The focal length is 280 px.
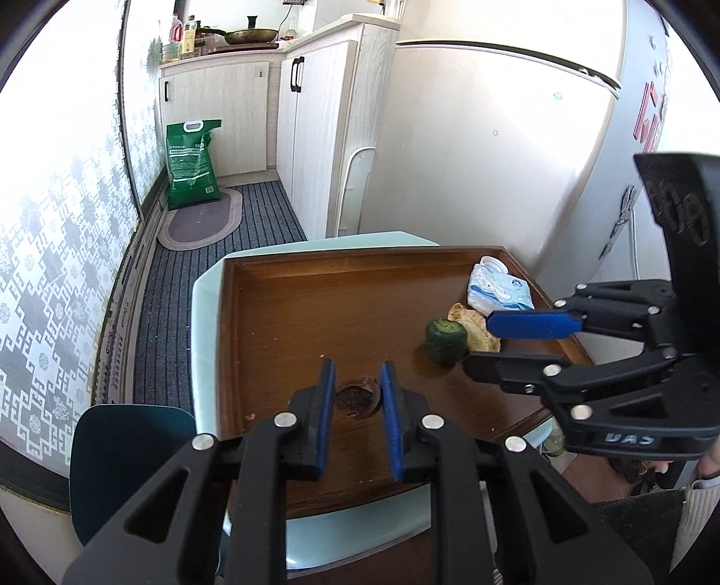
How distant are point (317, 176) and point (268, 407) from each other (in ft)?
2.175

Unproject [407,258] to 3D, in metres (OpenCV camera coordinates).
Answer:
(0.044, -0.035, 0.237)

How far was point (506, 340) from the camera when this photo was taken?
19.3cm

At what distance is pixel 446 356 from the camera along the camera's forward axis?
0.547ft

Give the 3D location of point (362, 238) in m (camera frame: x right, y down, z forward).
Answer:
(0.006, -0.062, 0.286)

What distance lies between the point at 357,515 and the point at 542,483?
0.321ft

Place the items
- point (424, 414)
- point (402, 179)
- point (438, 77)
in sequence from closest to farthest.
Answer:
point (424, 414) → point (438, 77) → point (402, 179)

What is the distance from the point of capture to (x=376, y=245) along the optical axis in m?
0.279

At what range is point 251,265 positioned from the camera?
0.196 metres

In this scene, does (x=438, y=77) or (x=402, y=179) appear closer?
(x=438, y=77)

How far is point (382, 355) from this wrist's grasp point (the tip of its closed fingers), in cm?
4.5

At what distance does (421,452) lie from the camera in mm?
70

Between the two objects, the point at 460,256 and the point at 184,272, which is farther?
the point at 184,272

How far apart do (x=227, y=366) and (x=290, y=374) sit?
0.123ft

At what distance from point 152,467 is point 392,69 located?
0.857 metres

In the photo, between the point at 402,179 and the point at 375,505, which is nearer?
the point at 375,505

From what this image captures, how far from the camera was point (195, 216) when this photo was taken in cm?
103.3

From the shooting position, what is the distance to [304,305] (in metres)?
0.193

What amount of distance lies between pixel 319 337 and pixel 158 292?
81.5cm

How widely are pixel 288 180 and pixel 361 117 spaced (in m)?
0.657

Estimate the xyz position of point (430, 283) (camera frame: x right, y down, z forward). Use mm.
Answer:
(63, -12, 230)

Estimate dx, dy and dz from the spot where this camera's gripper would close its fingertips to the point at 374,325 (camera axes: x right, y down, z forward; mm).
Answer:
(12, -16, 59)

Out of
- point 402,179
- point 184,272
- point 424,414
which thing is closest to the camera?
point 424,414

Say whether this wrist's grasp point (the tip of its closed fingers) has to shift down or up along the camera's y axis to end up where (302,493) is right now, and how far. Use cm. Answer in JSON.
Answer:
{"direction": "down", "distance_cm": 5.7}

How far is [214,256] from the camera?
865 millimetres

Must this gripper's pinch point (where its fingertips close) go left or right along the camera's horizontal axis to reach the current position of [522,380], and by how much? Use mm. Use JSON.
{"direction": "right", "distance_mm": 73}

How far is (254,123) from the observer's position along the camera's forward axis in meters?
1.074
